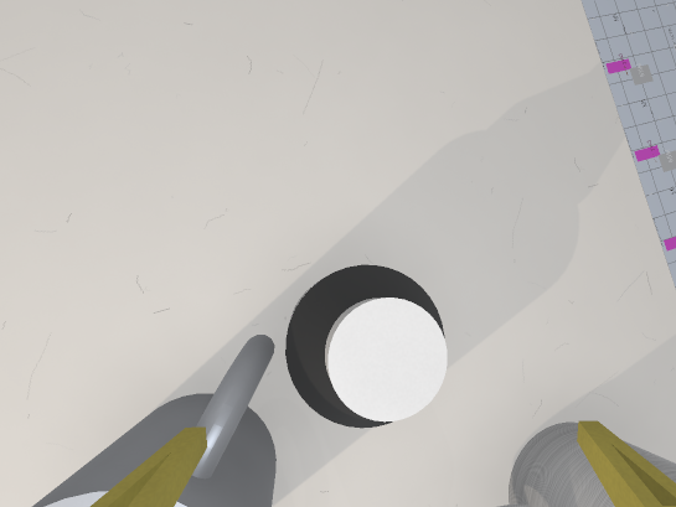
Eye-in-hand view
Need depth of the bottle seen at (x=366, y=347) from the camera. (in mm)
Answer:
I'd estimate 117 mm.
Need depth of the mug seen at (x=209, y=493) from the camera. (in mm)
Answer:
I'd estimate 128 mm.
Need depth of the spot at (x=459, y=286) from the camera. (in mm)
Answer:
I'd estimate 241 mm.
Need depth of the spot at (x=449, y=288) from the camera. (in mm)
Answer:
I'd estimate 240 mm.
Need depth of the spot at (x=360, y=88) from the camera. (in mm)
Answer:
I'd estimate 246 mm.
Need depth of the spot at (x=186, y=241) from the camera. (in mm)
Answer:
I'd estimate 232 mm.
